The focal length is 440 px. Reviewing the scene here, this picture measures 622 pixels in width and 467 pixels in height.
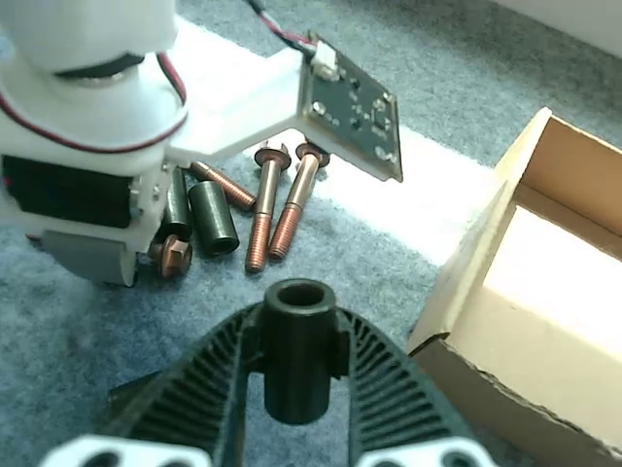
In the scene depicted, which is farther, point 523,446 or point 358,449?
point 523,446

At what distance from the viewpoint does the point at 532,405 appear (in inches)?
5.93

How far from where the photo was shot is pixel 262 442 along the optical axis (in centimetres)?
17.3

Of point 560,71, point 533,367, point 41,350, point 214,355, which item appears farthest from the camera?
point 560,71

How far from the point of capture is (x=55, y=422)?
164 mm

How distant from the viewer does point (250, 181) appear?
238 millimetres

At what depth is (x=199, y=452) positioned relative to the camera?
73mm

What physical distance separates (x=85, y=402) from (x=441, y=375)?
13.9cm

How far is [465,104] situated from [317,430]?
236 mm

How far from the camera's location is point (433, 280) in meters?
0.226

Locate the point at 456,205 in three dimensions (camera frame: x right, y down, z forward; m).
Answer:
(0.078, -0.017, 0.256)

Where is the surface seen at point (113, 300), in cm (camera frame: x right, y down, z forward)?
(-9.1, 2.9, 19.2)

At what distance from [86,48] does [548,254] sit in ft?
0.784

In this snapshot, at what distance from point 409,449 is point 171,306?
0.147 m

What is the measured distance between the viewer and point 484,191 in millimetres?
262

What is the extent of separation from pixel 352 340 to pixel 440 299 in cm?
8.8

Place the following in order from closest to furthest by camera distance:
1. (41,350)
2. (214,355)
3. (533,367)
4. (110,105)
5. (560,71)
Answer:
(214,355) → (110,105) → (41,350) → (533,367) → (560,71)

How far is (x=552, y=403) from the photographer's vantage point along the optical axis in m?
0.202

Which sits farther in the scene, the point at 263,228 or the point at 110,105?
the point at 263,228

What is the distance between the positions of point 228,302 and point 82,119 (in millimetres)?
106

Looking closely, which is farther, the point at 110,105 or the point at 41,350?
the point at 41,350

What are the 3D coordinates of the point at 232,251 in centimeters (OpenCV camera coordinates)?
(-4.4, 0.8, 21.4)

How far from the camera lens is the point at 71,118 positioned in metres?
0.117
